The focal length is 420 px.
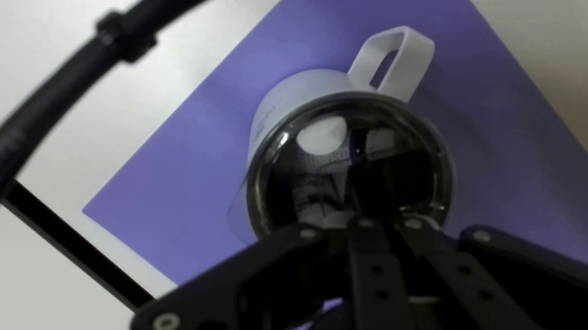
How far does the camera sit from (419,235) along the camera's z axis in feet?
0.404

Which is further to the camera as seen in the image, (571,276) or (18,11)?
(18,11)

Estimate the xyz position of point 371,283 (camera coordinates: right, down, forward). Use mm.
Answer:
(17, 26, 93)

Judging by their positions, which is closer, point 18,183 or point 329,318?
point 329,318

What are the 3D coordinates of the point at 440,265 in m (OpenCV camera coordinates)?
(0.035, 0.024, 0.101)

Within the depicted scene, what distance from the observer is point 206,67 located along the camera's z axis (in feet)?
0.795

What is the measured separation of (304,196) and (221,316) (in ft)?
0.279

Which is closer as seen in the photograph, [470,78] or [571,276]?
[571,276]

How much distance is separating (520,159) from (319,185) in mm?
173

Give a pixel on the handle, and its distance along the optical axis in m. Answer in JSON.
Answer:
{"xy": [405, 63], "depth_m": 0.172}

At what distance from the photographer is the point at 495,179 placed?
278mm

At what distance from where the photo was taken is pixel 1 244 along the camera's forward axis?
27.0 cm

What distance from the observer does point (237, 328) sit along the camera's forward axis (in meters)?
0.091

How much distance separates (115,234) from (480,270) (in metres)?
0.237

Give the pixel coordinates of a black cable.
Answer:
(54, 77)

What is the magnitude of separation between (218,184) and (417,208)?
0.449 feet

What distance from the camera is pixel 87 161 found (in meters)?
0.256

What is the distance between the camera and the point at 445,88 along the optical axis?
10.04 inches

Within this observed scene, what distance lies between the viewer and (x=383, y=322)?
7.9cm
